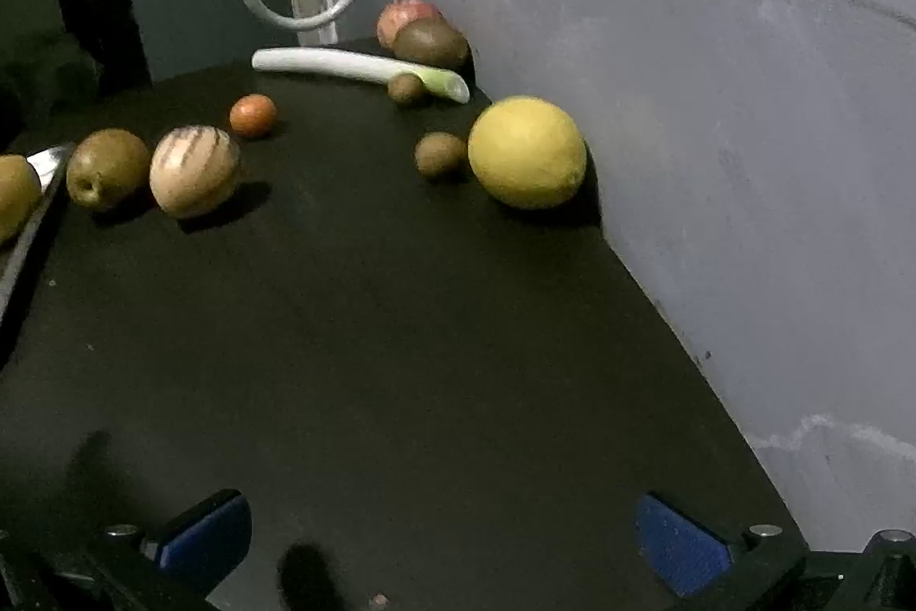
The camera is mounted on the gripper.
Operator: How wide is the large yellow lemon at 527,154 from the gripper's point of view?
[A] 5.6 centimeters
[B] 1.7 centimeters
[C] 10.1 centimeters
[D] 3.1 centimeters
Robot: A
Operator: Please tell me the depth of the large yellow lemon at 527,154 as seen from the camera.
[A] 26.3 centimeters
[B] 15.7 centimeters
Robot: A
